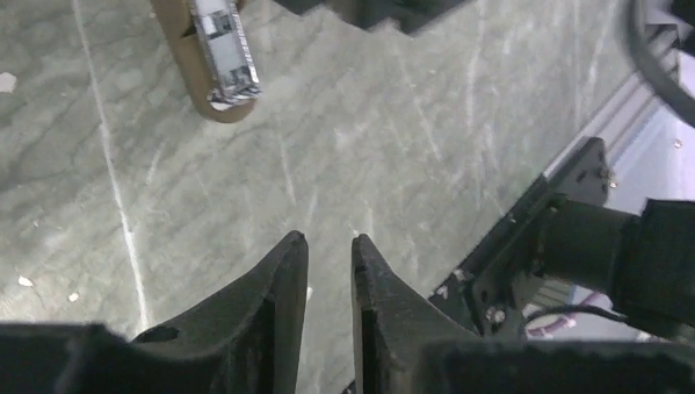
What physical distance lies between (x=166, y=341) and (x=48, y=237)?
13.6cm

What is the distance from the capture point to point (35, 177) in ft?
0.562

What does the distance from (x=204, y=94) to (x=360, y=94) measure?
0.090m

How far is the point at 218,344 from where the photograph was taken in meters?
0.068

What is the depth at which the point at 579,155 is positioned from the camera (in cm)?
41.6

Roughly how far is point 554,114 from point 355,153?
206mm

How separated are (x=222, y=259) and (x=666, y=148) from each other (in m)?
0.538

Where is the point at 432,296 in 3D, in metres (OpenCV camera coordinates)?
(0.056, 0.066, 0.332)

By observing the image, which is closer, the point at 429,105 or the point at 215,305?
the point at 215,305

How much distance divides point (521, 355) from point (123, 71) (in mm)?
185

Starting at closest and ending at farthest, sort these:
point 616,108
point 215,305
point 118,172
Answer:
point 215,305 < point 118,172 < point 616,108

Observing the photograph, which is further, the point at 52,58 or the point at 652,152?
the point at 652,152

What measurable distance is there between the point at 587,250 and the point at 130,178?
0.986ft

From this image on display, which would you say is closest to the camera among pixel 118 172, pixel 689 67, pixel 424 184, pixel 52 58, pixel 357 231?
pixel 52 58

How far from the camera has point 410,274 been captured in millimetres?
312

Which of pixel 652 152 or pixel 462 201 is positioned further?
pixel 652 152

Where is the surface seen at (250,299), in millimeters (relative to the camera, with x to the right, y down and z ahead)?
(-18, 19, 92)

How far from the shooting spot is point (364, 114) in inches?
10.33

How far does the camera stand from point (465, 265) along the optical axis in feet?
1.147

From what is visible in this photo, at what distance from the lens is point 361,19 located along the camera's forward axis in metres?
0.082

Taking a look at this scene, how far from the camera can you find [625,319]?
0.327 m

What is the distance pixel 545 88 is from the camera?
374 millimetres

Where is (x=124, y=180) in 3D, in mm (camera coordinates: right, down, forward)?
(-85, -6, 191)
